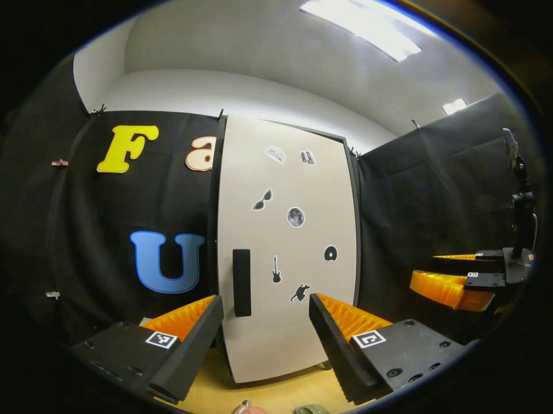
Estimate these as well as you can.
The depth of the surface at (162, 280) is 599 millimeters.
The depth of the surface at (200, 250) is 715 millimeters.
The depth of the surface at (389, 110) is 1942 millimeters.
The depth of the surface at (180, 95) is 992 millimeters.
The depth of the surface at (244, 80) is 1399 millimeters.
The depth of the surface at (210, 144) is 865 millimeters.
